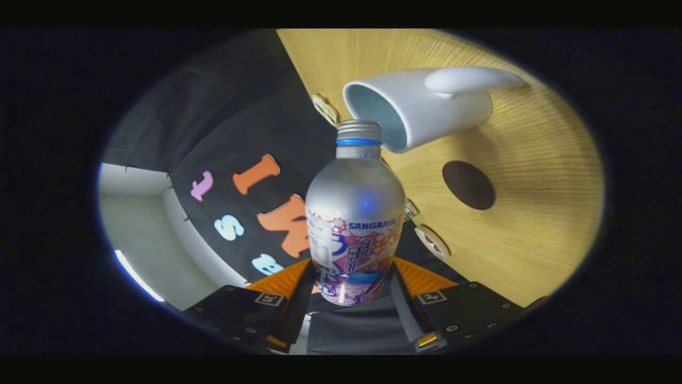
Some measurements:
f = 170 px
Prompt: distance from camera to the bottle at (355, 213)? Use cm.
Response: approx. 8.8 cm

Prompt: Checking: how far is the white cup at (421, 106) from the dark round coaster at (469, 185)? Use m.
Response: approx. 0.184 m

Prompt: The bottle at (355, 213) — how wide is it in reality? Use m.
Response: approx. 0.059 m

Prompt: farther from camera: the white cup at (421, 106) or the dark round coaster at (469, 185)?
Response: the dark round coaster

